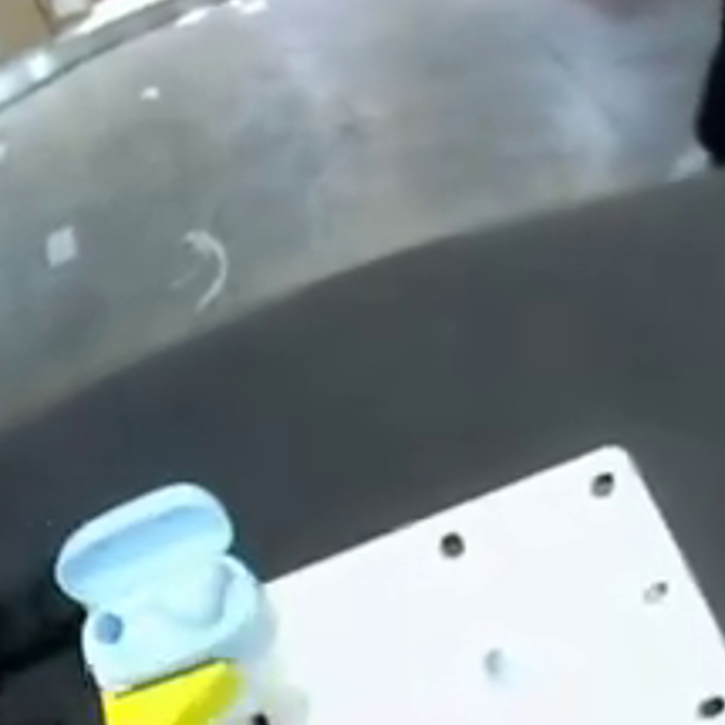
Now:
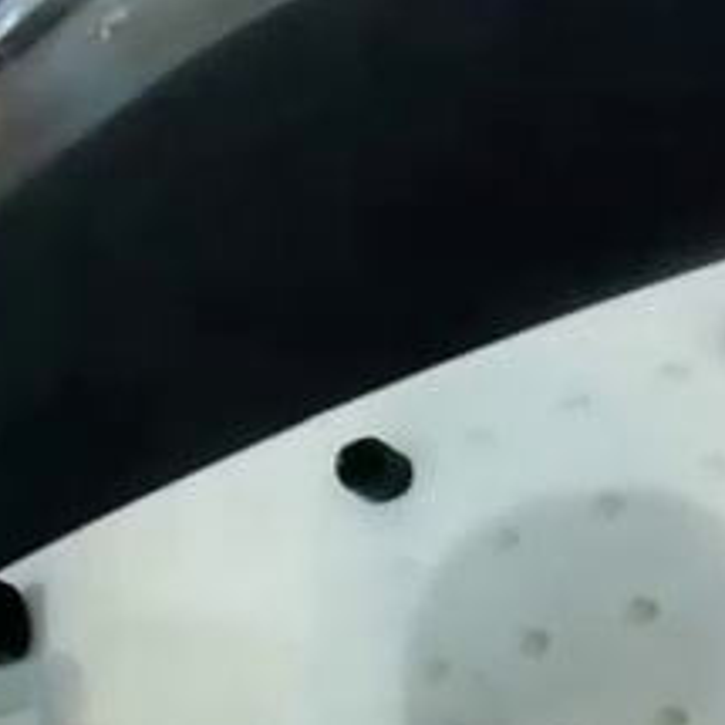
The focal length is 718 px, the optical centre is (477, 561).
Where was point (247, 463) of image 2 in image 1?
[382, 547]
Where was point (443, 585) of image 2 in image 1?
[487, 590]
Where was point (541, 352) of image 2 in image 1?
[515, 499]
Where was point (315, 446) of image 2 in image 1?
[418, 539]
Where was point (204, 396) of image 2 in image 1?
[343, 516]
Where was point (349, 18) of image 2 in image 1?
[381, 304]
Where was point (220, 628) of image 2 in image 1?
[379, 621]
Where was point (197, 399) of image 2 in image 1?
[339, 518]
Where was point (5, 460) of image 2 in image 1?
hidden
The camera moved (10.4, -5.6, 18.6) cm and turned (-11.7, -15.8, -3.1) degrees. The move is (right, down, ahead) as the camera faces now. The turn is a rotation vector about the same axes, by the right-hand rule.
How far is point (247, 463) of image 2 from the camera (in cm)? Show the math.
Same point in image 1: (382, 547)
Lens distortion: too large to triangulate
Estimated depth ≈ 15.4 cm
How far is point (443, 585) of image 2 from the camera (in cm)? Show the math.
Same point in image 1: (487, 590)
Lens distortion: small
Corrected for the turn = (487, 590) rotated by (11.7, 15.8, 3.1) degrees = (696, 446)
Shift in x = 696 - 443 = 253 px
Pixels from centre = 696 - 477 = 219 px
Depth = (focal length * move right - pixels from centre * move ahead) / shift = (718 * 10.4 - 219 * 18.6) / 253 = (7467.2 - 4073.4) / 253 = 3393.8 / 253 = 13.4 cm
